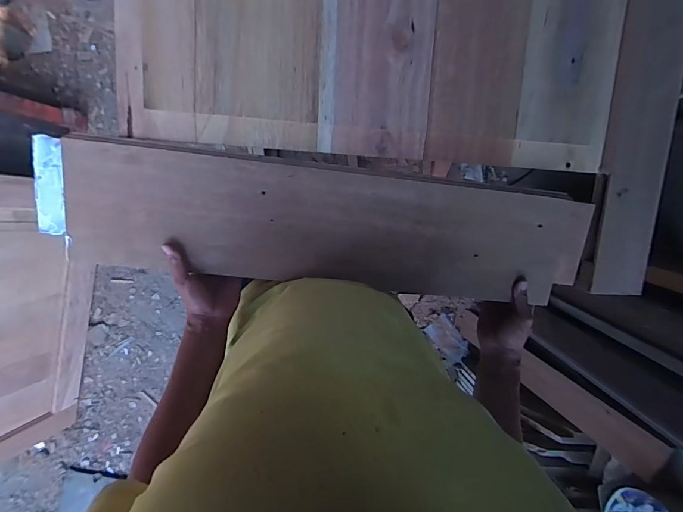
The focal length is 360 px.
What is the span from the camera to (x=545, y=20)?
0.567m

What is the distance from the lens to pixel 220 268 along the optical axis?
59.0 centimetres

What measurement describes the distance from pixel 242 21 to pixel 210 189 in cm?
25.3

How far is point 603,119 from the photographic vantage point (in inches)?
23.32

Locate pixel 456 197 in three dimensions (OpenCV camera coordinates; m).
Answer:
(0.185, -0.094, 0.571)

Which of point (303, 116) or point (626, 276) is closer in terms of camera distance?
point (303, 116)

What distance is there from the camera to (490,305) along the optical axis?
24.42 inches

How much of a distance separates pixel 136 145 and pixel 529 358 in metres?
1.262

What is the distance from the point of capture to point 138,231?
1.856 feet

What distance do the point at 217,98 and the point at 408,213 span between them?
0.346m

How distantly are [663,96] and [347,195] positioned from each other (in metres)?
0.543

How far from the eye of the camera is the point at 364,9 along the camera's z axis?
1.784 feet

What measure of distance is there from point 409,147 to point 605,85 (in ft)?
1.094

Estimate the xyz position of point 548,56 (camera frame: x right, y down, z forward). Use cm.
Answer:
(33.1, -32.1, 57.3)

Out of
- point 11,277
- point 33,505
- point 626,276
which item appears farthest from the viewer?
point 33,505

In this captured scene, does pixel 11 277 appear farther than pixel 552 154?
Yes

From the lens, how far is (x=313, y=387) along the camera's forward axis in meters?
0.290

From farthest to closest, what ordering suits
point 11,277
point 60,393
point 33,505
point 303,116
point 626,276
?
point 33,505 → point 60,393 → point 11,277 → point 626,276 → point 303,116

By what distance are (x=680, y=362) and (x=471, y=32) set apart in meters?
0.864

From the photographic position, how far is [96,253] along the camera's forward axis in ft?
1.851

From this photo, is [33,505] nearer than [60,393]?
No

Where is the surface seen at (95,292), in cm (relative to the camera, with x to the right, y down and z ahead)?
(-95.4, 14.0, 138.2)

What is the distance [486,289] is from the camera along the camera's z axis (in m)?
0.617
